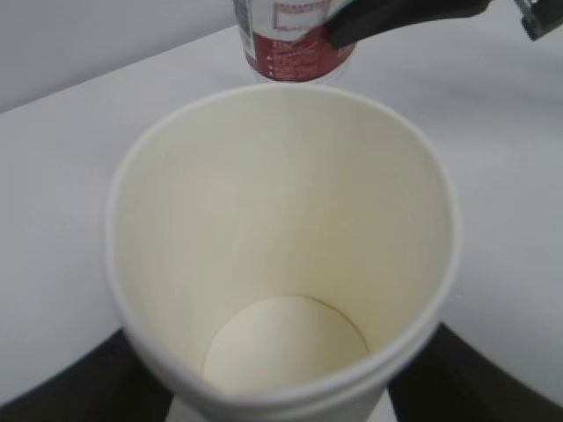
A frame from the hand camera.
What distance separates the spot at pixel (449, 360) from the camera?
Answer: Depth: 8.4cm.
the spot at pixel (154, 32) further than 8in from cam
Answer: yes
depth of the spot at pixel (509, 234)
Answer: It's roughly 22.5cm from the lens.
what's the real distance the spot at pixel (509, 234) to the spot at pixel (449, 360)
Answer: Just about 16.5cm.
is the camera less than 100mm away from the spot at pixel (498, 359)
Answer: no
